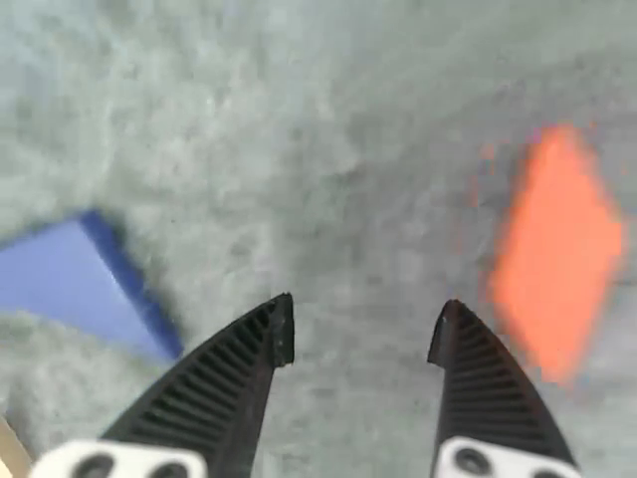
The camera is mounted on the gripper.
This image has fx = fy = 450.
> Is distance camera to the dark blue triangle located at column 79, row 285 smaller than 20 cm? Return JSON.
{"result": true}
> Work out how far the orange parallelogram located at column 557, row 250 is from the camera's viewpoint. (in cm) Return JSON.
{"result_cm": 11.9}
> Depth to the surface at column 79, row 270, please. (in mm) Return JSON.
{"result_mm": 118}
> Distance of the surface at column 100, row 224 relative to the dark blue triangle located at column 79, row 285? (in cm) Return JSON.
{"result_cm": 1.7}
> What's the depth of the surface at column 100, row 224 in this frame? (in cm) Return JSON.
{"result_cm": 12.0}
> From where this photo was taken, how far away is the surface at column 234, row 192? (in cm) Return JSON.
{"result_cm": 12.1}
